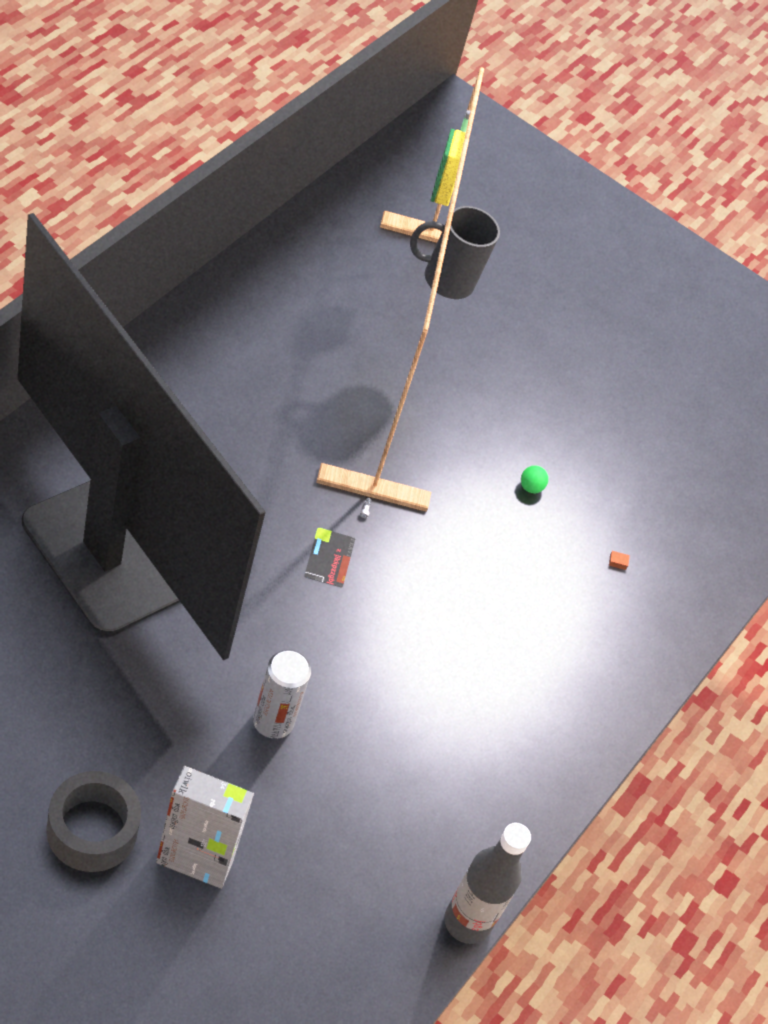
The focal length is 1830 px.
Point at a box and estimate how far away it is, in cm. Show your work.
Pixel: (203, 826)
Opposite edges: (167, 813), (238, 841)
Size in pixels = √((238 - 167)² + (841 - 813)²) = 76 px
True size ≈ 8.7 cm
Depth = focal length · true size / size in pixels = 1830 · 8.7 / 76 = 209.5 cm
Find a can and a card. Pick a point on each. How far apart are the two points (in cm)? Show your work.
Can: at (281, 694), depth ≈ 221.4 cm
Card: at (330, 557), depth ≈ 248.4 cm
Offset across the image ≈ 16.7 cm
Depth offset = 248.4 - 221.4 = 27.0 cm
Straight-line distance = √(offset across the image² + depth offset²) = √(16.7² + 27.0²) = 31.7 cm
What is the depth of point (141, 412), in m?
2.158
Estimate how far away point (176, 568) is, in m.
2.258
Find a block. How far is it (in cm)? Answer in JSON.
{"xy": [619, 560], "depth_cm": 256.8}
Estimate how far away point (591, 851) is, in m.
3.379
